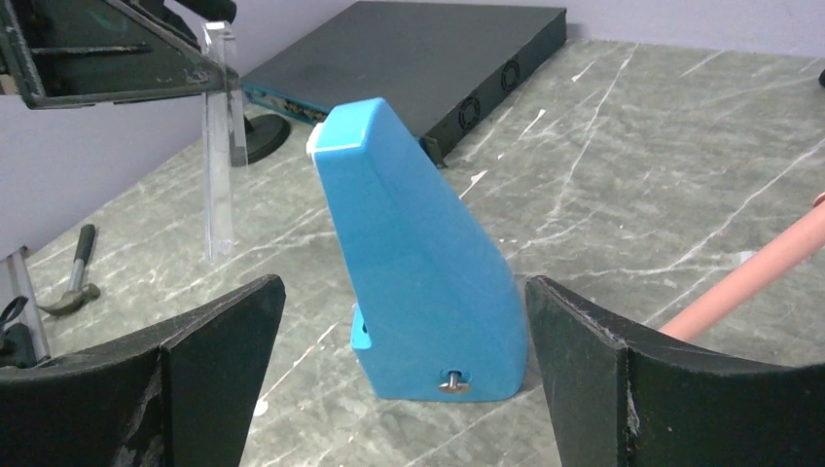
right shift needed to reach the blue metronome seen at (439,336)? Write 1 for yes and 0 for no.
1
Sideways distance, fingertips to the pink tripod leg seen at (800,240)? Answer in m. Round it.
0.17 m right
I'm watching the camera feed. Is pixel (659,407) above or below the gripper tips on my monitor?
Below
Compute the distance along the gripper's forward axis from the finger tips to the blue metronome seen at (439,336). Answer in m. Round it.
Around 0.03 m
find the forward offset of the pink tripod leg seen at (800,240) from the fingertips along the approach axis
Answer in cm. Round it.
Around 3 cm
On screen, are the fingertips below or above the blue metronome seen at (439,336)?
Above
